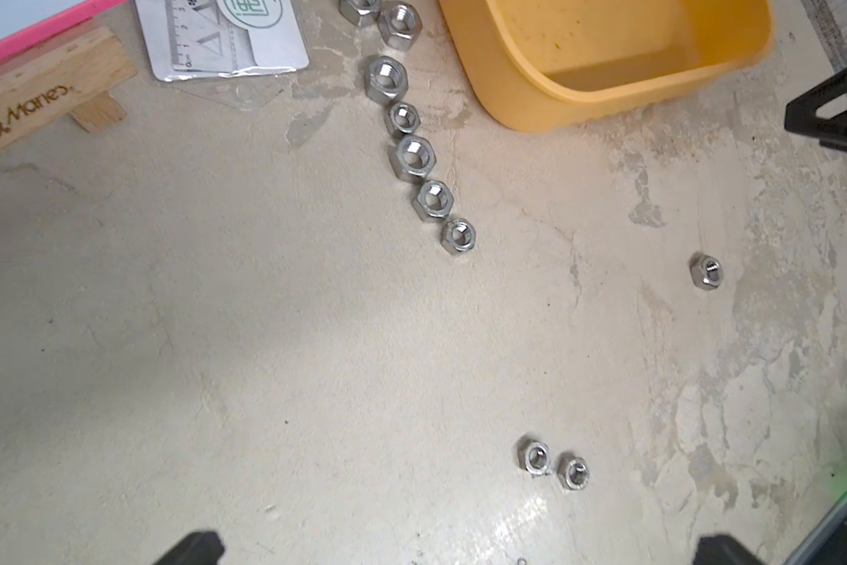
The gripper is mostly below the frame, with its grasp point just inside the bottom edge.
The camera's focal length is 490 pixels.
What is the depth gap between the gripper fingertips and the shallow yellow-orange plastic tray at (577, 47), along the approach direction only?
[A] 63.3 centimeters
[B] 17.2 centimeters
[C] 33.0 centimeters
[C]
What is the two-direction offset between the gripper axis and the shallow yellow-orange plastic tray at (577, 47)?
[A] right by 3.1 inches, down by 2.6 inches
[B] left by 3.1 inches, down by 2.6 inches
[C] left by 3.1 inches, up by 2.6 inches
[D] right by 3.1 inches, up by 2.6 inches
[D]
